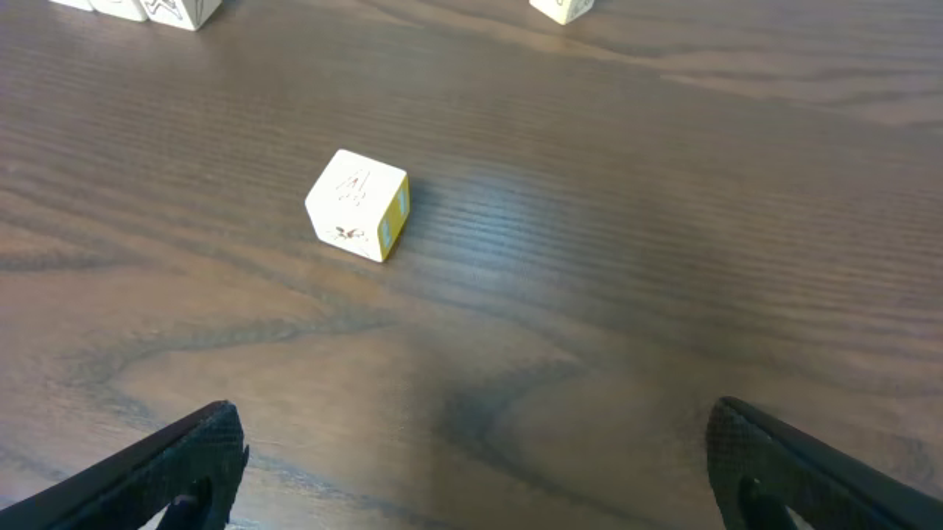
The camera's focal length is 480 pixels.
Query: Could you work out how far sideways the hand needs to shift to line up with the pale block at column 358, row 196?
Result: left by 42 mm
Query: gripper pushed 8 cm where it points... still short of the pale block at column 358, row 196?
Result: yep
